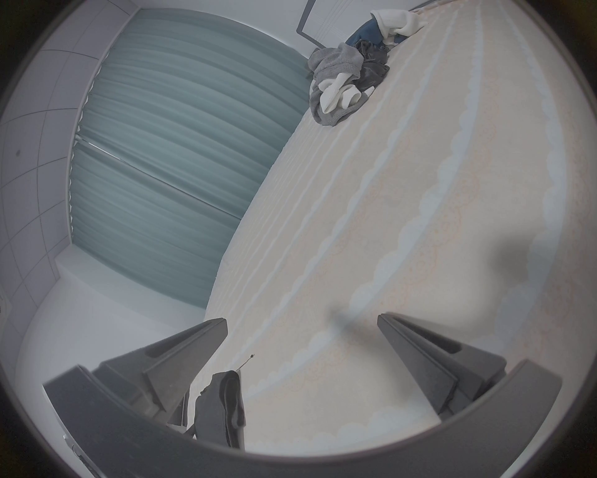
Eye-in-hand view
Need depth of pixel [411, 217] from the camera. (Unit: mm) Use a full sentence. Pixel [411, 217] lies at roughly 100 mm from the camera.
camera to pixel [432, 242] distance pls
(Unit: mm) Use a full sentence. The image puts pixel [432, 242] at a depth of 81 mm.
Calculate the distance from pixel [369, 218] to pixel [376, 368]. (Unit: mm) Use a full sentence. A string stretched from pixel [369, 218] to pixel [376, 368] would measure 114 mm.
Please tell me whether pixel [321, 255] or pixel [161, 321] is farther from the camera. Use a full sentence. Of pixel [321, 255] and pixel [161, 321], the one with the larger depth is pixel [161, 321].
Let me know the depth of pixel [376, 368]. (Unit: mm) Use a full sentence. From the lens, pixel [376, 368] is about 75 mm away.
